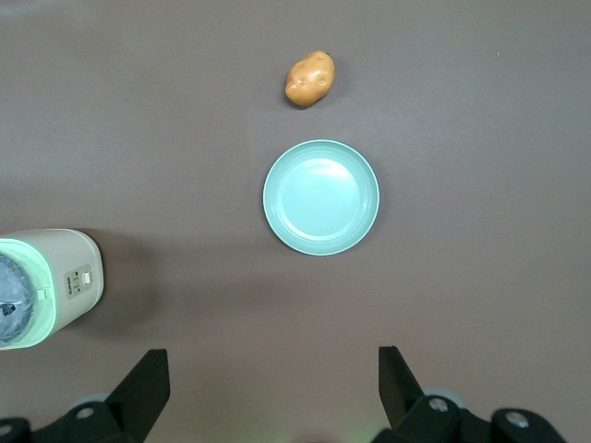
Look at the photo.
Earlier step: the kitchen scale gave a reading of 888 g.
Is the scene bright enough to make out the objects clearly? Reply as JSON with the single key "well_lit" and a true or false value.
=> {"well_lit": true}
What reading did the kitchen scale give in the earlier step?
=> The kitchen scale gave a reading of 888 g.
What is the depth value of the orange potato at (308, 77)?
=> Close to 22.1 inches.
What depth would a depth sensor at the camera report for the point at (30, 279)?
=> It's 19.1 inches away.
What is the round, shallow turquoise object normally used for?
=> It is normally used for serving or holding food.
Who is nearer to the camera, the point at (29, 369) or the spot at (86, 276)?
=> Looks like the spot at (86, 276).
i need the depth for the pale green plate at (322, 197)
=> Approximately 24.5 inches.
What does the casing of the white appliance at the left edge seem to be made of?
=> Hard plastic
